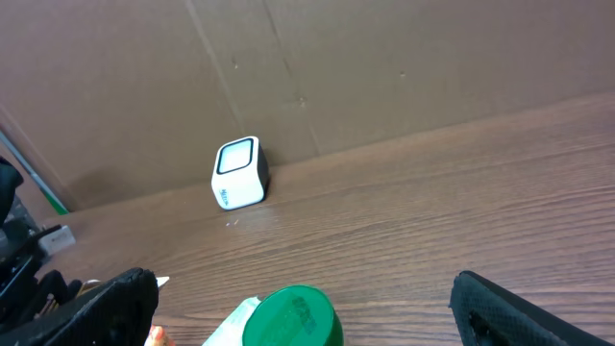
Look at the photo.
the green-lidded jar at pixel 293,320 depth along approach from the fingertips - 3.0 inches.
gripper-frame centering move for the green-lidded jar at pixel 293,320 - 0.3 inches to the left and 4.2 inches down.
